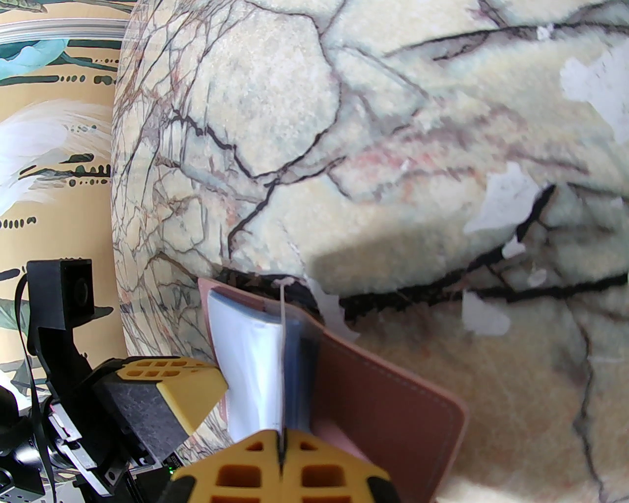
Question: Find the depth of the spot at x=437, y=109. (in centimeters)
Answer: 7.7 centimeters.

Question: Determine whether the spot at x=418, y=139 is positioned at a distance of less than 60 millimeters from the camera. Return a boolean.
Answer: False

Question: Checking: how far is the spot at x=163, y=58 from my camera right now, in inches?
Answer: 9.8 inches.

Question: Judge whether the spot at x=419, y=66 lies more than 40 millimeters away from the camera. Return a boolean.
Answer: True

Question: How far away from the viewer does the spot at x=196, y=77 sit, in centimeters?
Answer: 19.2 centimeters.

